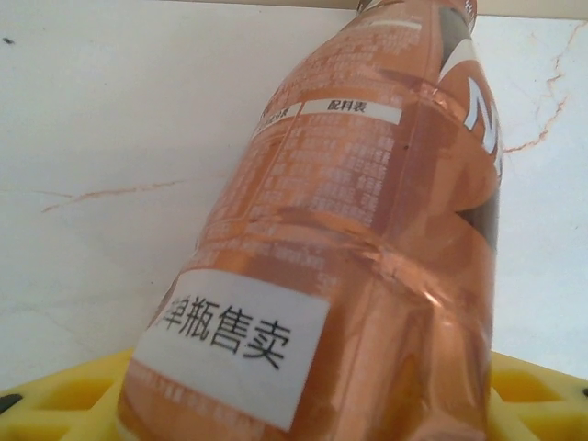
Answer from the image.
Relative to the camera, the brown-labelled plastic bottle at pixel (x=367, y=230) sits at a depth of 5.8 cm.
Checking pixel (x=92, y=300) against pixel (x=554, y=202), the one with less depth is pixel (x=92, y=300).
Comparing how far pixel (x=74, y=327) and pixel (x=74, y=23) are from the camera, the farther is pixel (x=74, y=23).
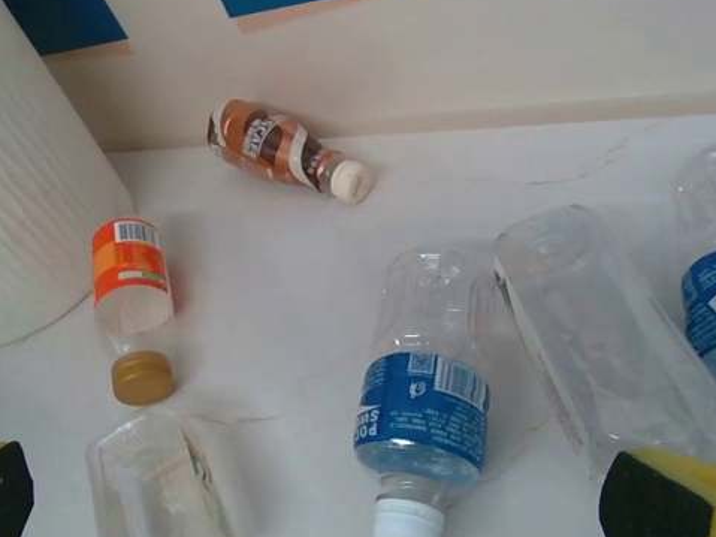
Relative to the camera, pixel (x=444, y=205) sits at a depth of 44.7 cm.
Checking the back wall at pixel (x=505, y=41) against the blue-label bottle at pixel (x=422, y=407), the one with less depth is the blue-label bottle.
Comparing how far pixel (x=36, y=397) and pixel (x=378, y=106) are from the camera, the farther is pixel (x=378, y=106).
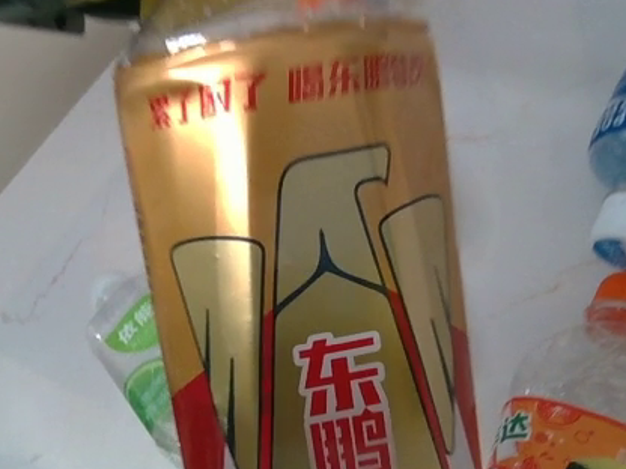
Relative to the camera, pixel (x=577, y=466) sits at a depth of 9.2 cm.
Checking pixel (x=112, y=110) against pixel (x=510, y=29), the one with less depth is pixel (x=510, y=29).
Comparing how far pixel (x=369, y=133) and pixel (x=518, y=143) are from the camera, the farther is pixel (x=518, y=143).
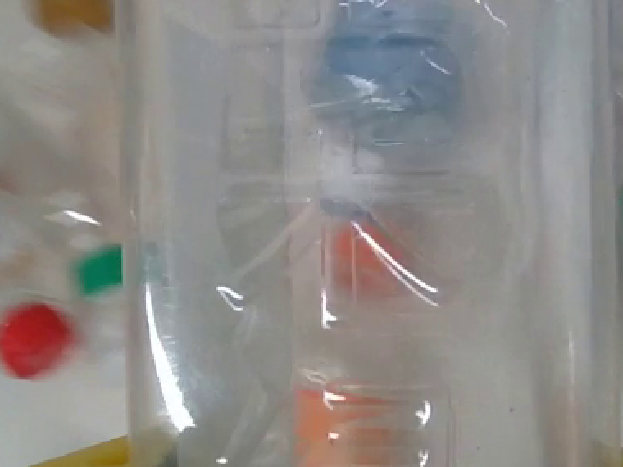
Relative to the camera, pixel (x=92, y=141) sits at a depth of 35.0 cm.
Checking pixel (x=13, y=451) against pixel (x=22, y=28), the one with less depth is pixel (x=13, y=451).
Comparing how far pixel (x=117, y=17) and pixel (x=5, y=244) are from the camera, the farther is pixel (x=117, y=17).
